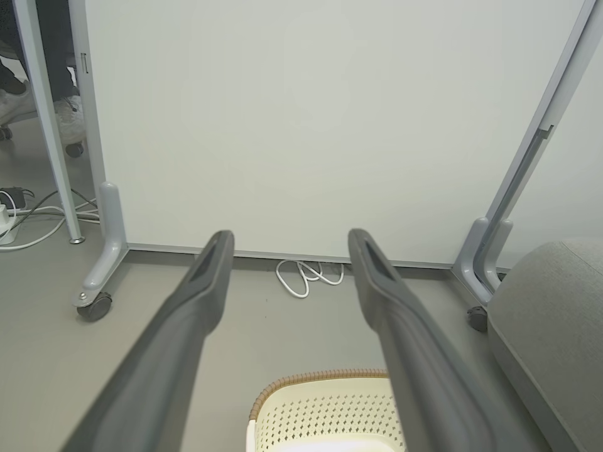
- Which is the far one, the point at 114,150 or the point at 238,280?
- The point at 238,280.
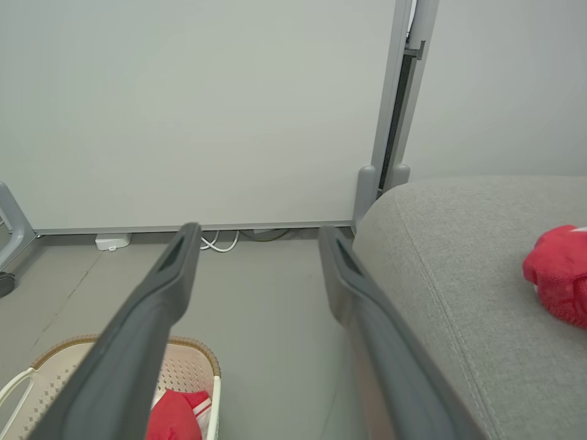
- Which is the far one, the point at 315,419 or the point at 466,393?
- The point at 315,419.
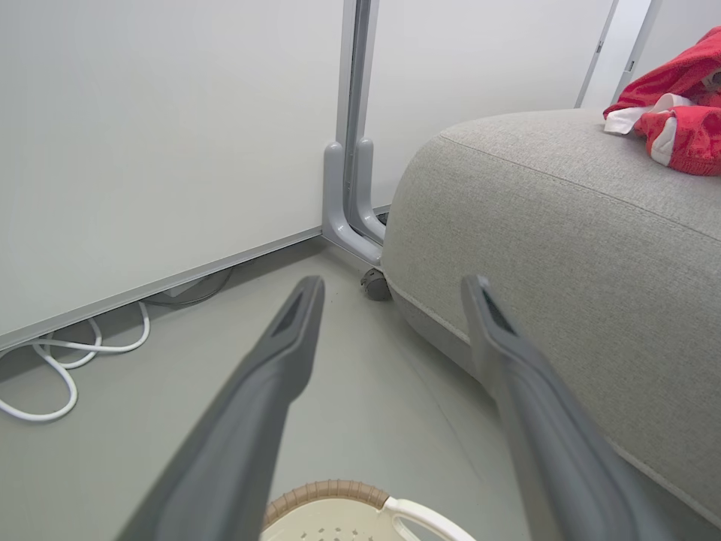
- Which is the far one, the point at 493,436 or the point at 625,438?
- The point at 493,436.
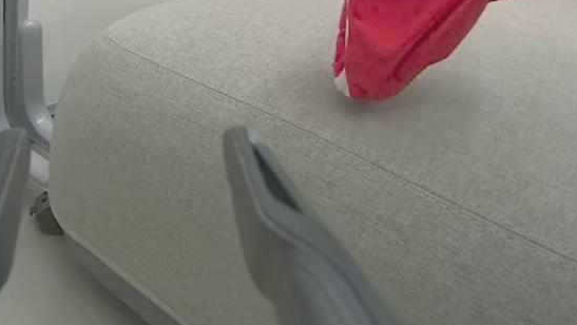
- Which is the far one, the point at 371,239 or the point at 199,224?
- The point at 199,224.
